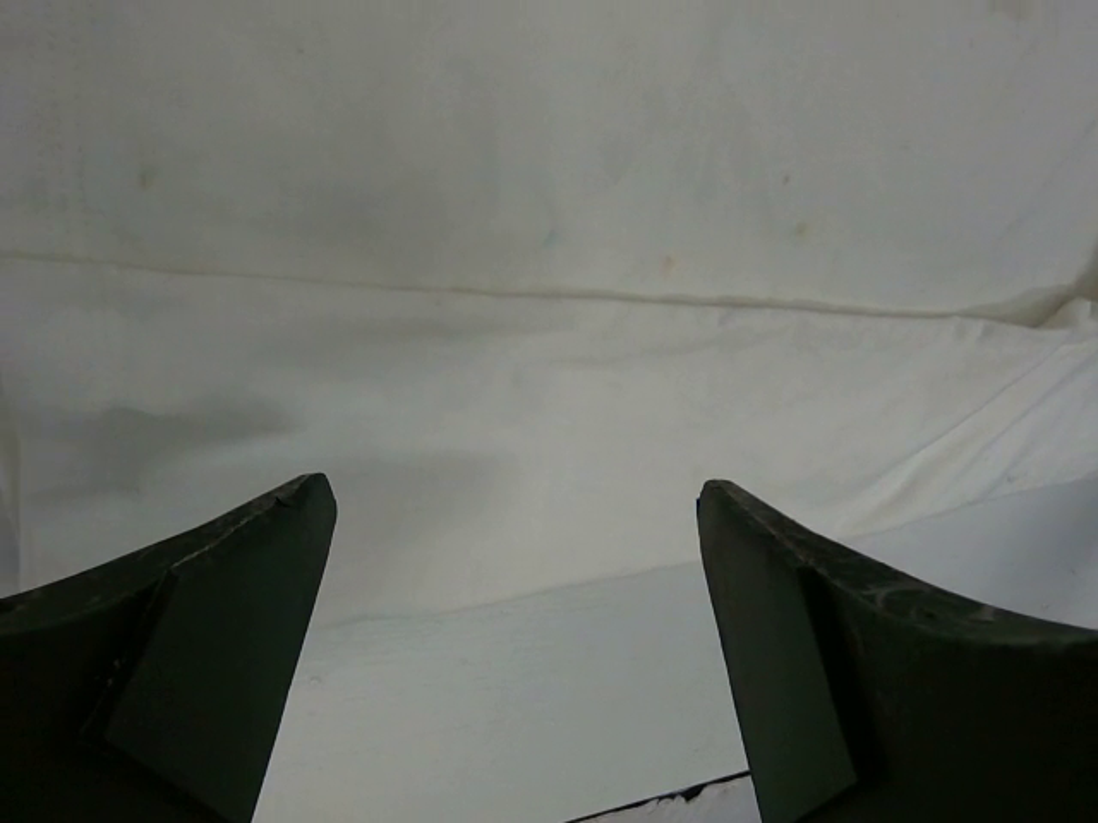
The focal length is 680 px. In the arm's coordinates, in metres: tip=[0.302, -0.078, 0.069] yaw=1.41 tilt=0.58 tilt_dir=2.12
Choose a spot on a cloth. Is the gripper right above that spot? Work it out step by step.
Cloth: at (549, 343)
Spot straight below the gripper: (437, 397)
Offset right in the picture ≈ 0.034 m
Offset up in the picture ≈ 0.010 m
Picture right, in the arm's axes = (cos(yaw), sin(yaw)) = (cos(1.41), sin(1.41)) = (0.160, 0.987)
Picture up, in the arm's axes = (-sin(yaw), cos(yaw)) = (-0.987, 0.160)
Move = offset right · picture right + offset up · picture up = 0.034 · (0.160, 0.987) + 0.010 · (-0.987, 0.160) = (-0.004, 0.035) m
Goal = tip + move = (0.302, -0.078) + (-0.004, 0.035) = (0.298, -0.043) m
Length of the move = √((-0.004)² + 0.035²) = 0.035 m
Lined up (within 0.02 m)? 0.035 ≥ 0.02, so no
